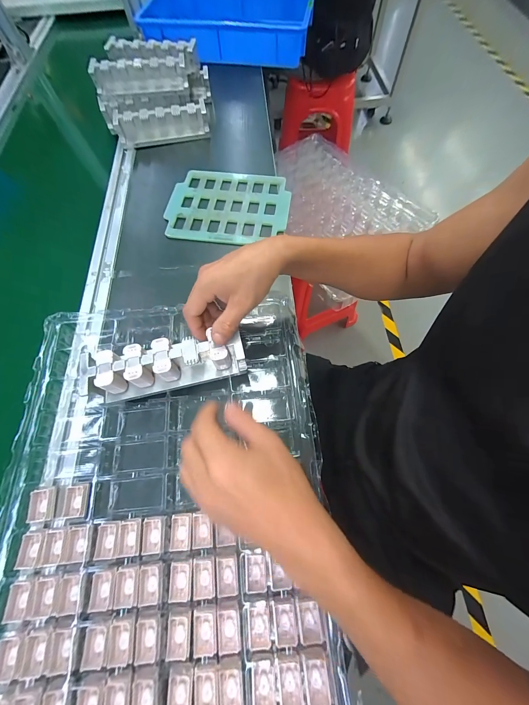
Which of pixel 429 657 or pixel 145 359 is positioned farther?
pixel 145 359

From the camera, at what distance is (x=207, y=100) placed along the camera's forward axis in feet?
2.10

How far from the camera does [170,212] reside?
490 millimetres

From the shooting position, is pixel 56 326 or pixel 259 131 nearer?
pixel 56 326

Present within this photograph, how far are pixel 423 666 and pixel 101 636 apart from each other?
11.57 inches

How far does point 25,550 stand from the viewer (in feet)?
0.94

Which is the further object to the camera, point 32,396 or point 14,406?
point 14,406

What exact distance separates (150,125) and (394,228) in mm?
643

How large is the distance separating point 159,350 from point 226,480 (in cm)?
18.4

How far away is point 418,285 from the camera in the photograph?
358 mm

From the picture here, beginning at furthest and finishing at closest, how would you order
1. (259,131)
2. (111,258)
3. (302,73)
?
(302,73) → (259,131) → (111,258)

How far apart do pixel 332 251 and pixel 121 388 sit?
12.07 inches

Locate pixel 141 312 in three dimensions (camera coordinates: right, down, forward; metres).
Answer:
(-0.181, -0.058, 0.388)

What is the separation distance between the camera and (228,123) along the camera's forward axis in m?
0.63

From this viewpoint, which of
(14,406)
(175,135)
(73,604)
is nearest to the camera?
(73,604)

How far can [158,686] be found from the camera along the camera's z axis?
23.9cm

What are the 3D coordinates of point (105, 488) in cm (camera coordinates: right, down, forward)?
(-19.3, 16.4, 31.9)

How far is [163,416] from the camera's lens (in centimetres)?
35.0

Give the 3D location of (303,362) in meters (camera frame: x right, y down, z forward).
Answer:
(0.055, 0.014, 0.372)

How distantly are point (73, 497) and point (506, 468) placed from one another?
43.5cm

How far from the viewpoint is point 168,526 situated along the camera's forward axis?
0.29 meters

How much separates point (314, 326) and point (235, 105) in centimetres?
70.4

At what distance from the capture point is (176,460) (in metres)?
0.33
